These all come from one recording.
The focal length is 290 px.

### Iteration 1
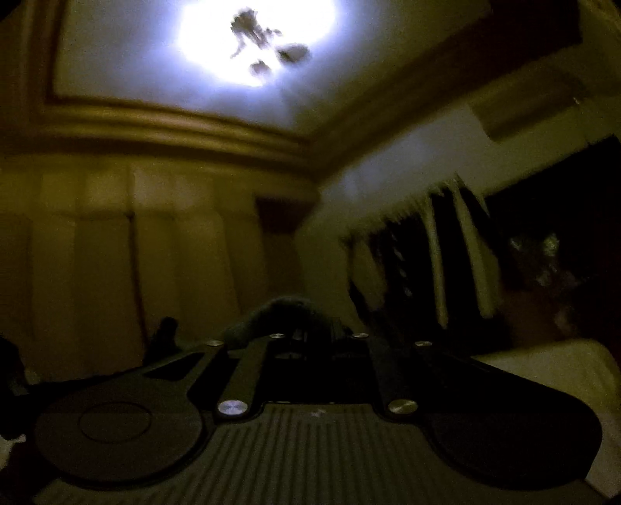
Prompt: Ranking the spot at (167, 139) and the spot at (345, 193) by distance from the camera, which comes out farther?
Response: the spot at (345, 193)

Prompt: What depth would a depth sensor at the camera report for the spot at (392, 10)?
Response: 1.31 metres

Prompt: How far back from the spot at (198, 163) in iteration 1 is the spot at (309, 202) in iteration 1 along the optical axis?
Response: 0.70 metres

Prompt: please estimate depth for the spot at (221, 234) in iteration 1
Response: 2.10 metres


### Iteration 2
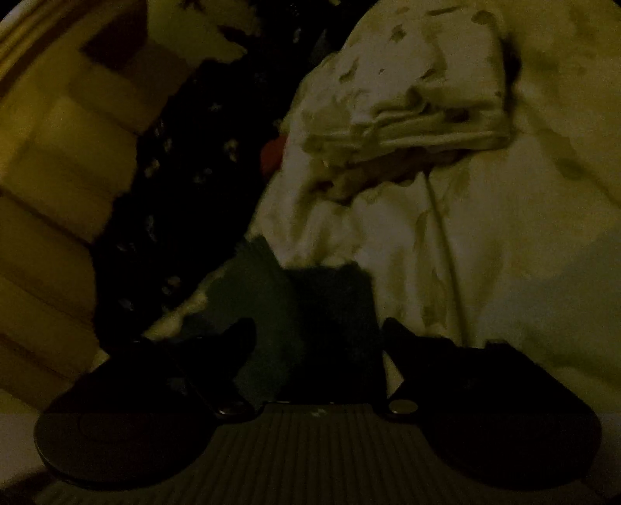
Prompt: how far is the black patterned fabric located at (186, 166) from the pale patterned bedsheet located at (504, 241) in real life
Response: 0.52 metres

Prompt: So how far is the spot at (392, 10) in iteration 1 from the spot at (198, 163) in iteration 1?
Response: 1.86 metres

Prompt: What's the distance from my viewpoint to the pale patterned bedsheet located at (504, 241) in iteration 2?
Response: 0.13 metres

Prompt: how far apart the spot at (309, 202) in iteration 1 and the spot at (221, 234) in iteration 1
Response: 1.05 metres

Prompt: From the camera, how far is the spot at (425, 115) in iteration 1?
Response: 2.05 metres

